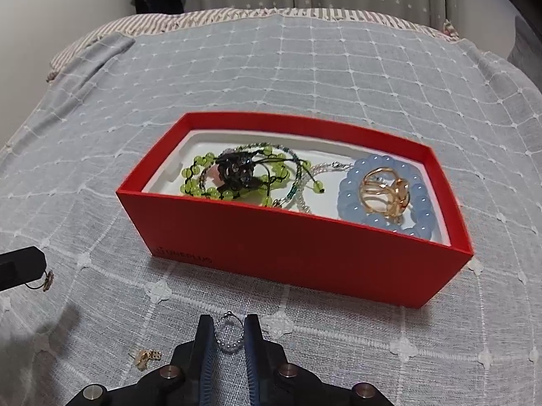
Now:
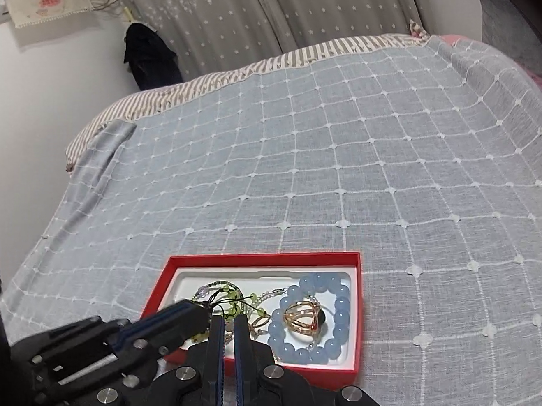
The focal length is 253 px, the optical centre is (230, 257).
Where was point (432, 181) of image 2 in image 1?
[454, 142]
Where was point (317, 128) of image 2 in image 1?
[338, 71]
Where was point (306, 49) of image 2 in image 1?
[333, 10]
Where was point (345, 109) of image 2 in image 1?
[370, 64]
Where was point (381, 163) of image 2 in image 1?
[405, 113]
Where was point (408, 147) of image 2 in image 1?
[429, 111]
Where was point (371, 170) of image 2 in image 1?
[396, 115]
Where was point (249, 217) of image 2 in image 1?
hidden
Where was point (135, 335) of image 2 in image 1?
moved
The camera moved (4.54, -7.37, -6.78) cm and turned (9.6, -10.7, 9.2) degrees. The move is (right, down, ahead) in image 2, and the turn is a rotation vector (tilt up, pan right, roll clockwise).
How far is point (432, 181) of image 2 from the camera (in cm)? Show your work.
Match in image 1: (454, 142)
Lens distortion: too large to triangulate
Depth by eye: about 25.3 cm
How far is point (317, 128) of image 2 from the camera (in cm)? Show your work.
Match in image 1: (338, 71)
Lens distortion: too large to triangulate
Depth by eye: about 43.9 cm
